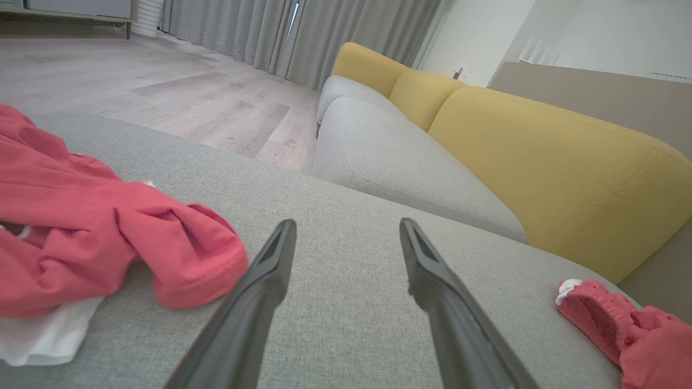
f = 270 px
**Question:** What is the distance between the spot at <418, 273> and the spot at <166, 64>, measured point to point? [inches] No need to be exact.
**Answer:** 98

**Question:** How far into the scene is the spot at <426, 208>, counting from the camera? [inches] No need to be exact.
**Answer:** 24

**Question:** When you look at this picture and think about how far things are from the camera, which would you say is nearer, the spot at <166, 64> or the spot at <448, 65>?
**Answer:** spot at <166, 64>

**Question:** For this image, determine the depth of the spot at <212, 294>. [inches] No need to be exact.
**Answer:** 6

